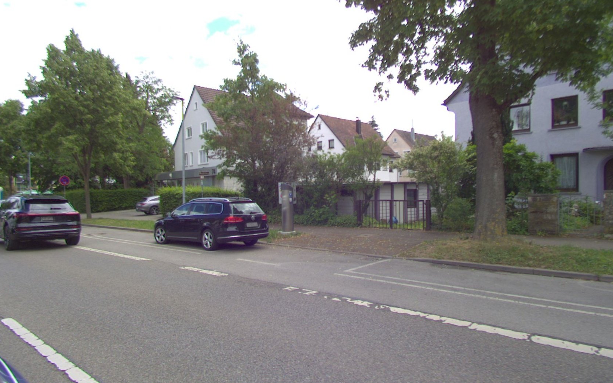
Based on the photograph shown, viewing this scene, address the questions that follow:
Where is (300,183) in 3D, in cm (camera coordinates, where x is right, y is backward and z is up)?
(-30, -1865, 39)

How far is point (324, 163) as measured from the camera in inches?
674

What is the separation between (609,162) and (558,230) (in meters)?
8.05

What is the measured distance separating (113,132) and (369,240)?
60.2 ft

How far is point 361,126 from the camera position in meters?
52.2

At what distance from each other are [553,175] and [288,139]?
33.9 feet

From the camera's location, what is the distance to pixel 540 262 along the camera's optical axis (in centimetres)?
741

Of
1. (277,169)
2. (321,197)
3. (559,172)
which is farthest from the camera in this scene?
(277,169)

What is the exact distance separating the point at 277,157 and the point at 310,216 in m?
4.18

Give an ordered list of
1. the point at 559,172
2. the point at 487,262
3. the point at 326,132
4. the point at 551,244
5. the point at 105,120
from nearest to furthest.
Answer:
the point at 487,262 < the point at 551,244 < the point at 559,172 < the point at 105,120 < the point at 326,132

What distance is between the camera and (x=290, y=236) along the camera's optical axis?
12.9 m

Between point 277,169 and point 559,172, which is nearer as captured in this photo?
point 559,172

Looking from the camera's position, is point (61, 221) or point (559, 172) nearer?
point (61, 221)

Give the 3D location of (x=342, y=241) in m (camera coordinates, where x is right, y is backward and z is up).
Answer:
(1.15, -11.81, -1.56)

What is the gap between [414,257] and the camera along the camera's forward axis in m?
8.87

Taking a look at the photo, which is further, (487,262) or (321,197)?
(321,197)

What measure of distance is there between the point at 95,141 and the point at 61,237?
14.6m

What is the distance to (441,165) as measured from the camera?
41.6 feet

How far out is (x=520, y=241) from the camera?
8368 mm

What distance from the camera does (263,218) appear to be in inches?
433

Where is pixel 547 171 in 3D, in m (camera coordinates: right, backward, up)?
(8.06, -12.31, 0.65)

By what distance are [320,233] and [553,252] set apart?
7638mm

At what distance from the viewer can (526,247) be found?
8.05 metres
